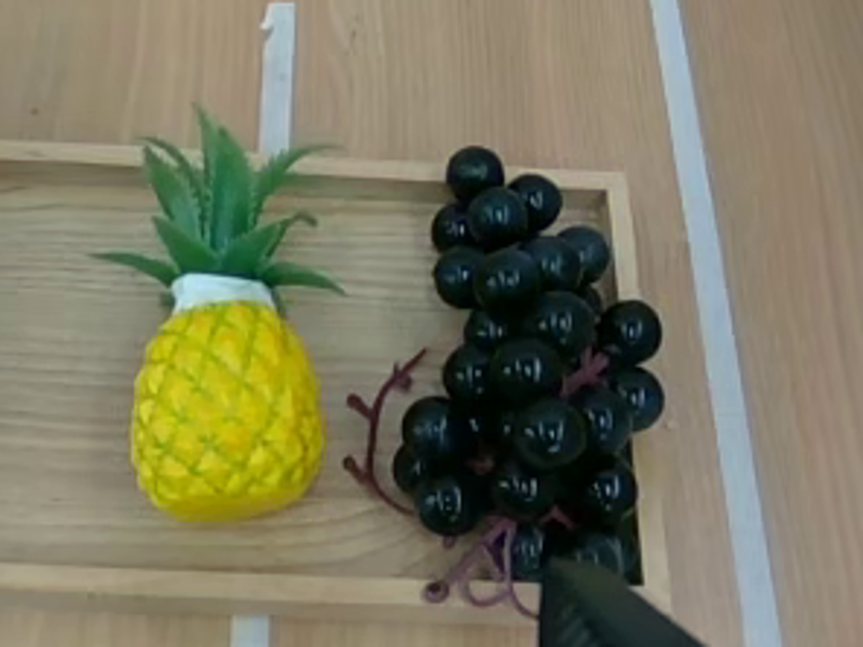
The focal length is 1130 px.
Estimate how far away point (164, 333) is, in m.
0.340
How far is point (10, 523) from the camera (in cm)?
36.0
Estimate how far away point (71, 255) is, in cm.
40.5
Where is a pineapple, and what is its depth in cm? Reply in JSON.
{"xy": [223, 418], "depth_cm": 31.8}
